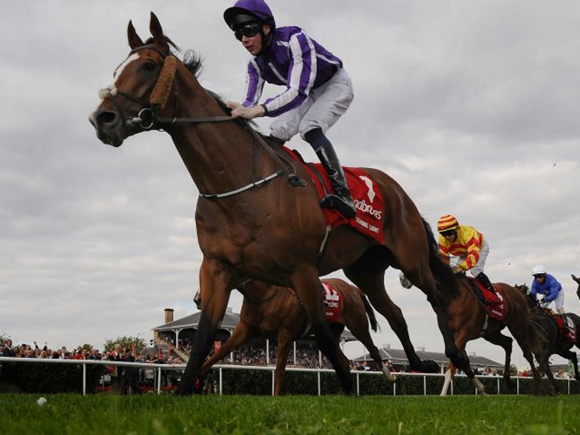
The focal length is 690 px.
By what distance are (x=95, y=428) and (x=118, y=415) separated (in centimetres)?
17

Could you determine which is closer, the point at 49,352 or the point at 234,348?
the point at 234,348

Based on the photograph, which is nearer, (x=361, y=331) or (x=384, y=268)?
(x=384, y=268)

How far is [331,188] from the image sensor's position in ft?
19.1

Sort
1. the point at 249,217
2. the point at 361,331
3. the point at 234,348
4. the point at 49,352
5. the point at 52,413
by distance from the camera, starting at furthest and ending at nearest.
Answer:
the point at 49,352, the point at 361,331, the point at 234,348, the point at 249,217, the point at 52,413

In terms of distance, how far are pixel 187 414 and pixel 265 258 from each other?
1.98m

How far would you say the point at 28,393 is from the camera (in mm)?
7047

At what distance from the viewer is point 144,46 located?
199 inches

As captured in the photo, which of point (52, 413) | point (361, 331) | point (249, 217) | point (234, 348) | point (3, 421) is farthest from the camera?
point (361, 331)

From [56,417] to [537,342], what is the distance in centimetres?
1080

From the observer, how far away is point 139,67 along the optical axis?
4910 millimetres

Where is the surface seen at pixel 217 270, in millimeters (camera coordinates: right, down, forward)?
(-549, 399, 5203)

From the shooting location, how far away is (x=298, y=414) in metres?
3.23

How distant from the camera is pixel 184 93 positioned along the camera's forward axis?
17.2 ft

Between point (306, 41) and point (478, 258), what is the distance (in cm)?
617

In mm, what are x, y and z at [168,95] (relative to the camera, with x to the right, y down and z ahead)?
(-881, -885, 5000)

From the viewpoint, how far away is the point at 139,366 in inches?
422

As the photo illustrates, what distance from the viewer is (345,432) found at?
8.23ft

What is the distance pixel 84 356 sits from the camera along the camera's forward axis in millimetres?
14898

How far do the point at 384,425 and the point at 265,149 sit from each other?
2.94 meters

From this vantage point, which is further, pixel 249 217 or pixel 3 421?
pixel 249 217

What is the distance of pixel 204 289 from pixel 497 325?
313 inches

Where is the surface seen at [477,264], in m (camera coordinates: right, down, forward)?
(2.98, 0.75, 10.97)
